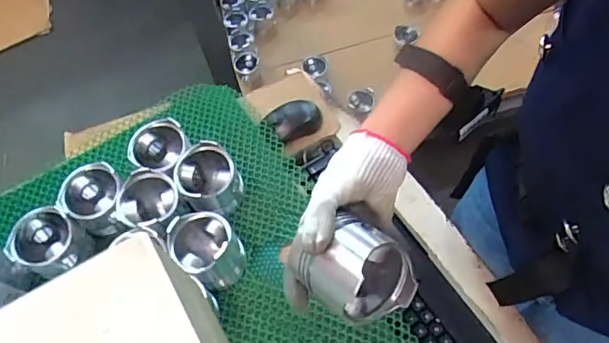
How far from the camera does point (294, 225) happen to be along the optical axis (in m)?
0.655

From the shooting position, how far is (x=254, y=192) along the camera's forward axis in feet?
2.235

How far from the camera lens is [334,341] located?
57.8 centimetres

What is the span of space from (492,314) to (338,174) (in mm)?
380

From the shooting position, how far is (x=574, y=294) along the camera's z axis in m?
0.465

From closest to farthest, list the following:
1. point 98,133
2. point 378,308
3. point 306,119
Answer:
point 378,308 < point 306,119 < point 98,133

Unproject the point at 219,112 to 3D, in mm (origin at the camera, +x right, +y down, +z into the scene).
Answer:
(-129, -91, 751)

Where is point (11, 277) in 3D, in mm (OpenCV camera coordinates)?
(-368, 133, 619)

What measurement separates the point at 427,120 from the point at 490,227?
247 mm

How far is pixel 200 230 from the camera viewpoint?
2.006 ft

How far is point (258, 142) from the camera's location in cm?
72.7

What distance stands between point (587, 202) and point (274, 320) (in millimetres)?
360

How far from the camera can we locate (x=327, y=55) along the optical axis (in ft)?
5.049

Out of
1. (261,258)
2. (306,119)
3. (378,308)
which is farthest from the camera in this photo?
(306,119)

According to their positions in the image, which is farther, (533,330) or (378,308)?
(533,330)

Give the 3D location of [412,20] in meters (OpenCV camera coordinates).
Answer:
(0.357, -0.498, 1.625)

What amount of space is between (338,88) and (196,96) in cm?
78.1

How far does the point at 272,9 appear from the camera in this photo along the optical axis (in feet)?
5.363

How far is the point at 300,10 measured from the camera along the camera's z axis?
65.99 inches

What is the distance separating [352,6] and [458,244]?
3.829 ft

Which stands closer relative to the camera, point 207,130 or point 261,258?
point 261,258

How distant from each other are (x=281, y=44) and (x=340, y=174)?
4.016 ft

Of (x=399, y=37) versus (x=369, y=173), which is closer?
(x=369, y=173)
